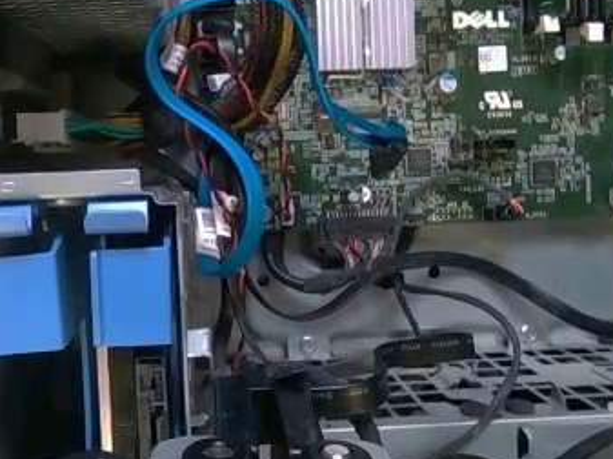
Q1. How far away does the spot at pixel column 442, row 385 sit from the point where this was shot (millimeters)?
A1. 312mm.

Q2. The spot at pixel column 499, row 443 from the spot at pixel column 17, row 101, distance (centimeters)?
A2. 20.9cm.

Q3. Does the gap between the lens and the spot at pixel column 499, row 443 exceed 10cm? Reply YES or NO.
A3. YES.

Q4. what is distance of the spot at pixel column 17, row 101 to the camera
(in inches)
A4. 9.2in.

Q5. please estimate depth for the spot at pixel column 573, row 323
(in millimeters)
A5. 346mm.

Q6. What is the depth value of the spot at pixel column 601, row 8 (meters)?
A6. 0.333m.

